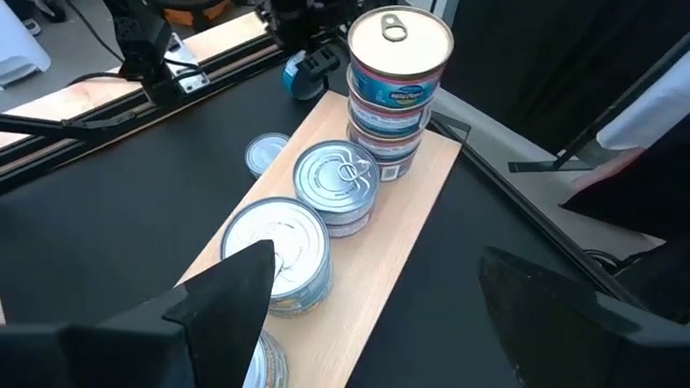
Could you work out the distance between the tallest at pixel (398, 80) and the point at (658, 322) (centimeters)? 24 centimetres
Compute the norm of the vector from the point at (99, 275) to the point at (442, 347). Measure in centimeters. 50 centimetres
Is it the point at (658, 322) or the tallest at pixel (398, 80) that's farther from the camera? The tallest at pixel (398, 80)
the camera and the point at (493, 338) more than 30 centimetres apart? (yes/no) Yes
